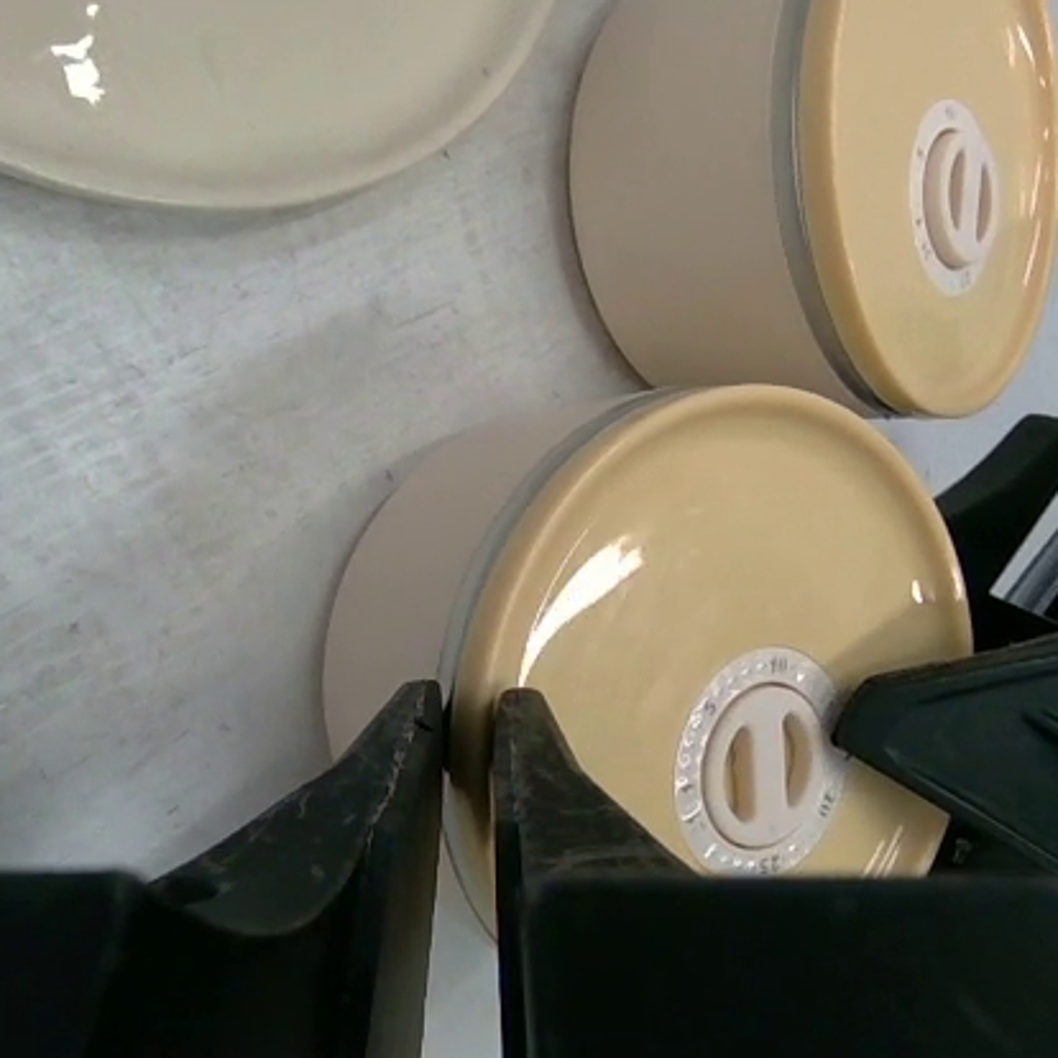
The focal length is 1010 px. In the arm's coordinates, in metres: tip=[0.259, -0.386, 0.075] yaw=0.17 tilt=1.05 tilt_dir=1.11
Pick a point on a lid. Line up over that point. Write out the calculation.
Lid: at (739, 555)
Going straight down, the gripper lands at: (250, 658)
Offset right in the picture ~ 0.050 m
Offset up in the picture ~ 0.022 m
Picture right, in the arm's axes = (cos(yaw), sin(yaw)) = (cos(0.17), sin(0.17)) = (0.986, 0.169)
Picture up, in the arm's axes = (-sin(yaw), cos(yaw)) = (-0.169, 0.986)
Move = offset right * picture right + offset up * picture up = 0.050 * (0.986, 0.169) + 0.022 * (-0.169, 0.986) = (0.046, 0.030) m
Goal = tip + move = (0.259, -0.386) + (0.046, 0.030) = (0.305, -0.356) m
Length of the move = sqrt(0.046**2 + 0.030**2) = 0.055 m
Already lined up (within 0.02 m)? 0.055 >= 0.02, so no
